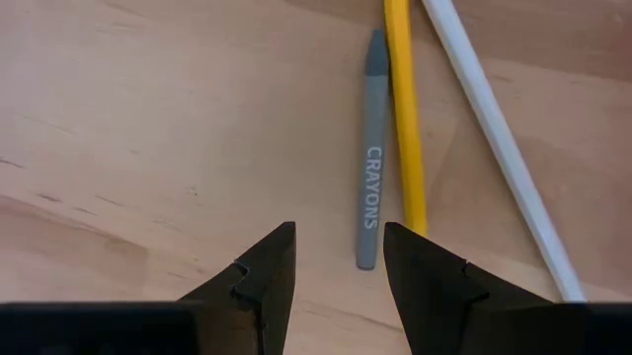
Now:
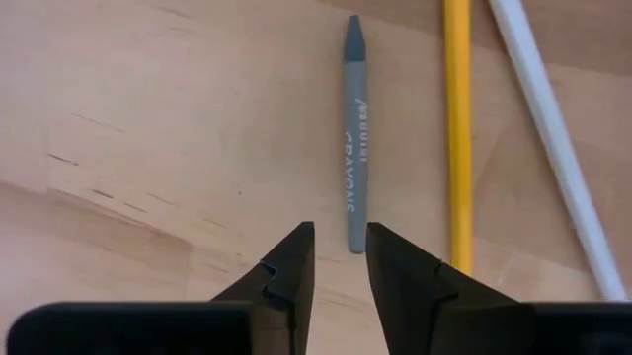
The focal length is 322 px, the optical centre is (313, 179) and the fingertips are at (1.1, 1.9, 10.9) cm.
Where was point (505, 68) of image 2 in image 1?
[444, 66]
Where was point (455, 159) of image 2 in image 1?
[406, 161]
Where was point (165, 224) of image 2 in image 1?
[118, 228]
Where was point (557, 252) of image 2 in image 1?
[515, 251]
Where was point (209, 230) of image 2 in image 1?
[170, 235]
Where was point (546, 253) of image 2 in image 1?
[505, 253]
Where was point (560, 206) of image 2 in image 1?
[512, 206]
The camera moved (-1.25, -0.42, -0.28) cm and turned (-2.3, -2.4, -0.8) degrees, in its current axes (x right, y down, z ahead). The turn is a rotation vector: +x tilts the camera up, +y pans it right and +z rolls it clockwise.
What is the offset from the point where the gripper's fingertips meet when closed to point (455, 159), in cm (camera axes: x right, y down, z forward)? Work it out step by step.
In image 1: (406, 161)
Lens distortion: small
Without the rotation = (406, 161) rotated by (2.3, 2.4, 0.8) degrees = (421, 149)
Disparity in x = 421 - 455 = -34 px
Pixels from centre = 421 - 313 = 108 px
Depth = (focal length * move right - pixels from centre * move ahead) / disparity = (322 * (-1.25) - 108 * (-0.28)) / (-34) = (-402.5 - (-30.24)) / (-34) = -372.26 / (-34) = 10.9 cm
Right of the camera = (x - centre x) * depth / focal length = (455 - 313) * 10.9 / 322 = 4.8 cm
Down from the camera = (y - centre y) * depth / focal length = (159 - 179) * 10.9 / 322 = -0.7 cm
Offset = (right, down, depth) - fingertips = (4.8, -0.7, 10.9) - (1.1, 1.9, 10.9) = (3.7, -2.6, 0.0) cm
Is that point where the fingertips would close? no
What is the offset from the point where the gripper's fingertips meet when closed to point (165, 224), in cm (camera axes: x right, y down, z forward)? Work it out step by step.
In image 1: (118, 228)
Lens distortion: small
Without the rotation = (118, 228) rotated by (2.3, 2.4, 0.8) degrees = (136, 211)
Disparity in x = 136 - 165 = -29 px
Pixels from centre = 136 - 313 = -177 px
Depth = (focal length * move right - pixels from centre * move ahead) / disparity = (322 * (-1.25) - (-177) * (-0.28)) / (-29) = (-402.5 - 49.56) / (-29) = -452.06 / (-29) = 15.6 cm
Right of the camera = (x - centre x) * depth / focal length = (165 - 313) * 15.6 / 322 = -7.2 cm
Down from the camera = (y - centre y) * depth / focal length = (224 - 179) * 15.6 / 322 = 2.2 cm
Offset = (right, down, depth) - fingertips = (-7.2, 2.2, 15.6) - (1.1, 1.9, 10.9) = (-8.3, 0.3, 4.7) cm
Is that point where the fingertips would close? no
